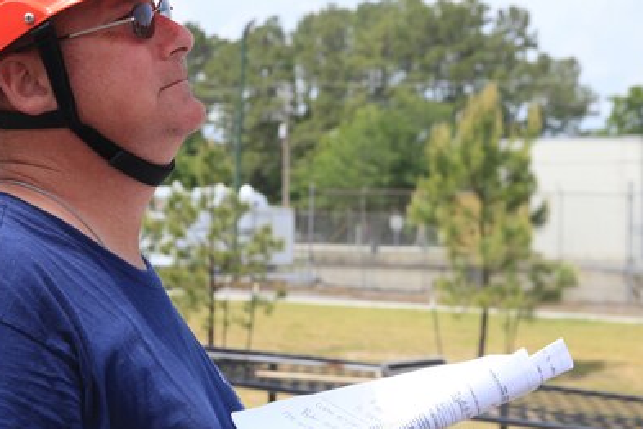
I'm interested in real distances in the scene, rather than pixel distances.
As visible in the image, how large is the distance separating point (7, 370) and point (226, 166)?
20.2 m

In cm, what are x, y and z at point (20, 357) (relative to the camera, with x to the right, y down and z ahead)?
(-31, 15, 153)

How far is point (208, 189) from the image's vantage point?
21.9 metres

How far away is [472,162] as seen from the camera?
1100 inches

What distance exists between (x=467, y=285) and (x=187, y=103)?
88.2ft

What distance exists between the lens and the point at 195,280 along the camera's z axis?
68.5 ft

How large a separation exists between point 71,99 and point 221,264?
62.5ft

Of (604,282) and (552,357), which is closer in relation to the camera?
(552,357)

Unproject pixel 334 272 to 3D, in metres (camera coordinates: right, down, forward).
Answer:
(0.50, 2.22, 55.95)

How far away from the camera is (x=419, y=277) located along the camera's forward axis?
53.4 metres

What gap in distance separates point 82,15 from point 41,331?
0.44m

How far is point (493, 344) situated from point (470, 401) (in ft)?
103

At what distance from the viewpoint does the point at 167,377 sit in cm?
170

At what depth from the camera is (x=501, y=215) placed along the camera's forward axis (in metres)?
28.1

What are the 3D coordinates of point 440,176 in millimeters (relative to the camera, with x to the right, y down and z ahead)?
(2333, -751, 28567)

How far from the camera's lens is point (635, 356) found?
30336 millimetres

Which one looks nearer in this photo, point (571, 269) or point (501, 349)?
point (571, 269)

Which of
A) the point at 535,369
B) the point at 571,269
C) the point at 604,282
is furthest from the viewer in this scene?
the point at 604,282

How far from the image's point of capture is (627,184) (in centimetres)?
5772

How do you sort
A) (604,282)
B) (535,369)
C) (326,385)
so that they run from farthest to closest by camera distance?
(604,282)
(326,385)
(535,369)

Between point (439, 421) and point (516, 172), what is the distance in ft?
87.0

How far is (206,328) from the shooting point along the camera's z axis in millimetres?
21484

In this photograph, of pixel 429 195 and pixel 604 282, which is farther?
pixel 604 282
